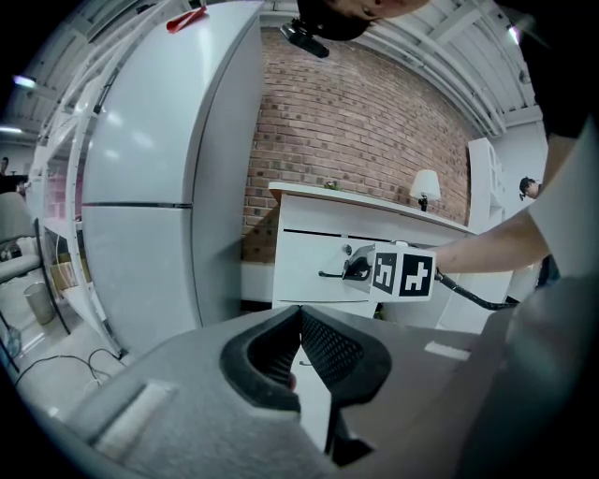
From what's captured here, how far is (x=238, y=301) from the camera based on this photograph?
2.664 feet

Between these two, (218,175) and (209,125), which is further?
(218,175)

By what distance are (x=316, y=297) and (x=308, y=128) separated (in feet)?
3.143

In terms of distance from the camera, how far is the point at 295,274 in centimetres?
34.5

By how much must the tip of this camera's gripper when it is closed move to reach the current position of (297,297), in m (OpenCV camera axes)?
(-0.013, 0.105, 0.249)

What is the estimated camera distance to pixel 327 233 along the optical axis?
0.340 m

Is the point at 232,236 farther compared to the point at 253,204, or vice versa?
the point at 253,204

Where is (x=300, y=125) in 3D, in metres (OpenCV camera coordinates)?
(0.011, -0.720, 0.765)

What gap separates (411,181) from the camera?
920 mm

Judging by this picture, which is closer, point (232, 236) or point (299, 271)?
point (299, 271)

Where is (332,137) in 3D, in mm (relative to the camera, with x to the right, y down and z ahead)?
(220, -658, 800)

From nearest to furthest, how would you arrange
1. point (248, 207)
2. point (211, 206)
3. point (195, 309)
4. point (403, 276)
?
point (403, 276), point (195, 309), point (211, 206), point (248, 207)

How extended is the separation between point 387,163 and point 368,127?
0.965 feet

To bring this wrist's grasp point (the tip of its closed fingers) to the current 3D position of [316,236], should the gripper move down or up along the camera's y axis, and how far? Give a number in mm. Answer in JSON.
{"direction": "up", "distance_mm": 58}

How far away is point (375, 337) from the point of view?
0.059 metres

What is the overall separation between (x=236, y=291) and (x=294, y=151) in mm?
918

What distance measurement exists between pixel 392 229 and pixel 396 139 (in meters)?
1.018

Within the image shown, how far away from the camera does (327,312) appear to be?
0.308 feet

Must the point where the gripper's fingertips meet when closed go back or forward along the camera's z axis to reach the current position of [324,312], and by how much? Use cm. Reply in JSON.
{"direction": "back", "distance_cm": 1.8}

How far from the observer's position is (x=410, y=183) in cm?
92.2

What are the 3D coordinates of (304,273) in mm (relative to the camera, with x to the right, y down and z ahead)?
(14, 88, 346)

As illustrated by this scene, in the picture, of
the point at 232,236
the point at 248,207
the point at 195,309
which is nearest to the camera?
the point at 195,309

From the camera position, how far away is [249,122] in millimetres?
559

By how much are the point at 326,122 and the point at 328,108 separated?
0.404 ft

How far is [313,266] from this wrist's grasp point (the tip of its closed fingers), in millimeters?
237

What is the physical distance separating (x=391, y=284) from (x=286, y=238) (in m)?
0.233

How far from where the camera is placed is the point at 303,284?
352mm
